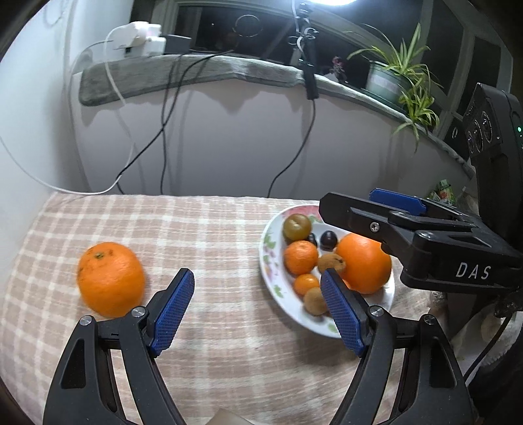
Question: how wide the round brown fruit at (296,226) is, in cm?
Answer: 3.3

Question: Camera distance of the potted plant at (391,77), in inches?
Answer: 13.6

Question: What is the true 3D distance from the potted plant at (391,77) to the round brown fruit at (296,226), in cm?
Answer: 50.6

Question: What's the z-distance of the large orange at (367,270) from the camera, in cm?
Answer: 18.2

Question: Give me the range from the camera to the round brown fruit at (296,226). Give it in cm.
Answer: 22.2

